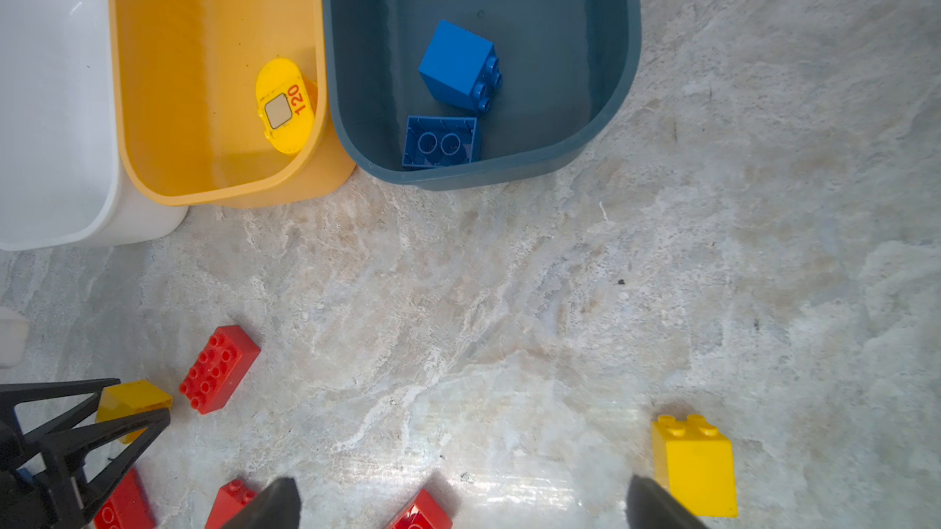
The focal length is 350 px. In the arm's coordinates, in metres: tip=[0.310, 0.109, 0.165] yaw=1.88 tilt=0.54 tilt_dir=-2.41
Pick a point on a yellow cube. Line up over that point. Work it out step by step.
Yellow cube: pixel (128, 398)
Going straight down, the gripper lands at: (512, 381)
Gap right in the image: about -0.319 m
Gap up in the image: about -0.023 m
Image right, in the arm's axes = (cos(yaw), sin(yaw)) = (cos(1.88), sin(1.88)) = (-0.304, 0.953)
Image up, in the arm's axes = (-sin(yaw), cos(yaw)) = (-0.953, -0.304)
Move = gap right * image right + gap up * image up = -0.319 * (-0.304, 0.953) + (-0.023) * (-0.953, -0.304) = (0.119, -0.297) m
Target = tip + move = (0.310, 0.109) + (0.119, -0.297) = (0.429, -0.188) m
Distance to move = sqrt(0.119^2 + (-0.297)^2) = 0.320 m
Lined up before moving (within 0.02 m)? 0.320 >= 0.02, so no
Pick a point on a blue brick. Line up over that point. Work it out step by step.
Blue brick: pixel (460, 64)
Going straight down, the gripper lands at: (512, 381)
Gap right in the image: about -0.026 m
Gap up in the image: about 0.188 m
Image right, in the arm's axes = (cos(yaw), sin(yaw)) = (cos(1.88), sin(1.88)) = (-0.304, 0.953)
Image up, in the arm's axes = (-sin(yaw), cos(yaw)) = (-0.953, -0.304)
Move = gap right * image right + gap up * image up = -0.026 * (-0.304, 0.953) + 0.188 * (-0.953, -0.304) = (-0.171, -0.082) m
Target = tip + move = (0.310, 0.109) + (-0.171, -0.082) = (0.139, 0.027) m
Distance to move = sqrt((-0.171)^2 + (-0.082)^2) = 0.190 m
Lined up before moving (within 0.02 m)? 0.190 >= 0.02, so no
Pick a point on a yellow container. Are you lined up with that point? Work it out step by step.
Yellow container: pixel (197, 41)
Going straight down, the gripper lands at: (512, 381)
Gap right in the image: about -0.255 m
Gap up in the image: about 0.257 m
Image right, in the arm's axes = (cos(yaw), sin(yaw)) = (cos(1.88), sin(1.88)) = (-0.304, 0.953)
Image up, in the arm's axes = (-sin(yaw), cos(yaw)) = (-0.953, -0.304)
Move = gap right * image right + gap up * image up = -0.255 * (-0.304, 0.953) + 0.257 * (-0.953, -0.304) = (-0.167, -0.321) m
Target = tip + move = (0.310, 0.109) + (-0.167, -0.321) = (0.143, -0.212) m
Distance to move = sqrt((-0.167)^2 + (-0.321)^2) = 0.362 m
Lined up (within 0.02 m)? 0.362 >= 0.02, so no
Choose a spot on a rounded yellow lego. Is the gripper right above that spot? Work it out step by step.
Rounded yellow lego: pixel (284, 92)
Going straight down, the gripper lands at: (512, 381)
Gap right in the image: about -0.151 m
Gap up in the image: about 0.189 m
Image right, in the arm's axes = (cos(yaw), sin(yaw)) = (cos(1.88), sin(1.88)) = (-0.304, 0.953)
Image up, in the arm's axes = (-sin(yaw), cos(yaw)) = (-0.953, -0.304)
Move = gap right * image right + gap up * image up = -0.151 * (-0.304, 0.953) + 0.189 * (-0.953, -0.304) = (-0.134, -0.201) m
Target = tip + move = (0.310, 0.109) + (-0.134, -0.201) = (0.176, -0.092) m
Distance to move = sqrt((-0.134)^2 + (-0.201)^2) = 0.242 m
Lined up (within 0.02 m)? 0.242 >= 0.02, so no
